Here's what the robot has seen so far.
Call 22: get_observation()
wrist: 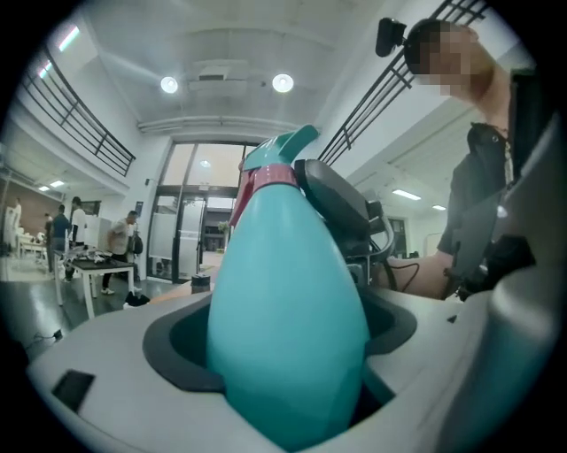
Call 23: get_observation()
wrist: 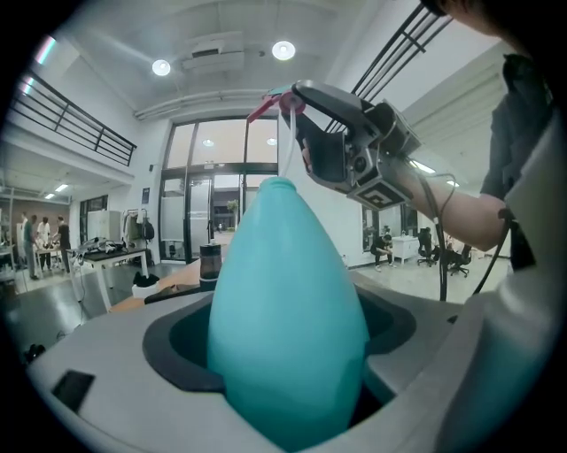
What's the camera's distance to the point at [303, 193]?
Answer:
That's 252.3 centimetres.
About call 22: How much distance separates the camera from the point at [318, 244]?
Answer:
It's roughly 6.0 centimetres from the lens.
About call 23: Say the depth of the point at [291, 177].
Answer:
The point at [291, 177] sits about 249.2 centimetres away.
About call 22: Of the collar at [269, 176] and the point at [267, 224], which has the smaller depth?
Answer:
the point at [267, 224]
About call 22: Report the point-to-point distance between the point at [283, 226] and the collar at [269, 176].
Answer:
Roughly 4.6 centimetres in a straight line.
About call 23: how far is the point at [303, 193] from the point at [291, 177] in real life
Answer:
I get 39.1 centimetres.
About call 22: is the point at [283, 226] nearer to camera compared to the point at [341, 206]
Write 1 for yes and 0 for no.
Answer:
1
